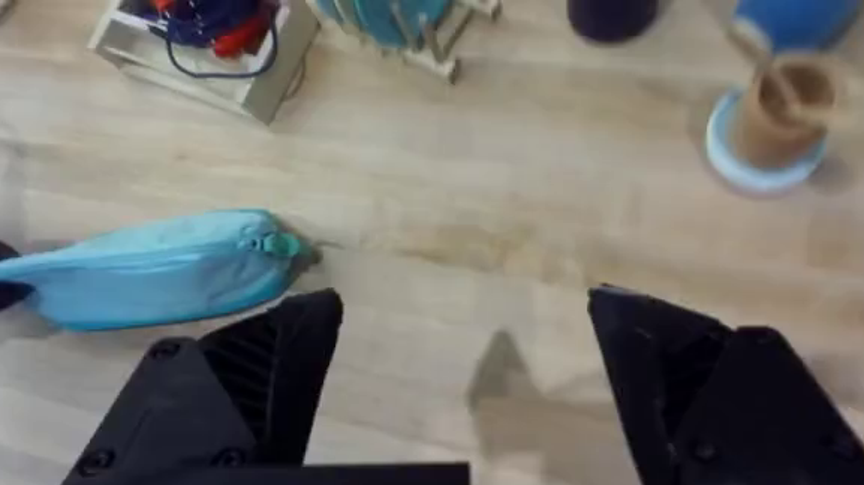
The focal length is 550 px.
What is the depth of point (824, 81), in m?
0.342
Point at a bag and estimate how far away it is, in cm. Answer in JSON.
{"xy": [187, 268], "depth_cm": 39.5}
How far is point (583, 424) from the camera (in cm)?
39.4
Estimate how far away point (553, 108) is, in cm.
45.2
